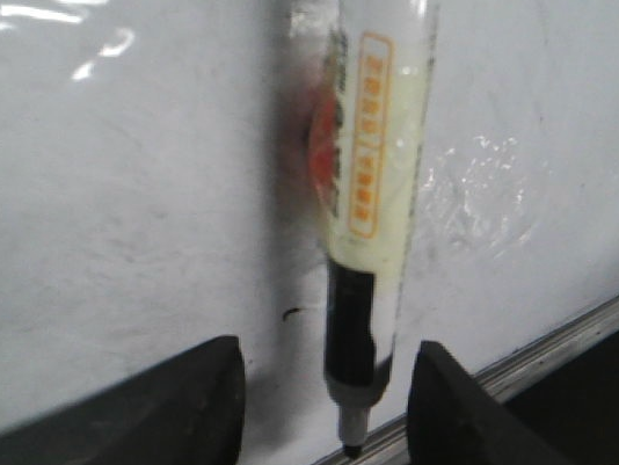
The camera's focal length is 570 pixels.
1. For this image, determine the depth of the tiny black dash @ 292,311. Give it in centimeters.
13.8 centimeters.
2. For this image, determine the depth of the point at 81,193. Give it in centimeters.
9.6 centimeters.
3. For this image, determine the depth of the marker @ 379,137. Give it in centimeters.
8.7 centimeters.
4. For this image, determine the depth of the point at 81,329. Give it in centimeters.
10.6 centimeters.
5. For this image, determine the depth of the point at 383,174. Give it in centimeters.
9.0 centimeters.
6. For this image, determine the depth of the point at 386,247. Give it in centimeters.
9.6 centimeters.
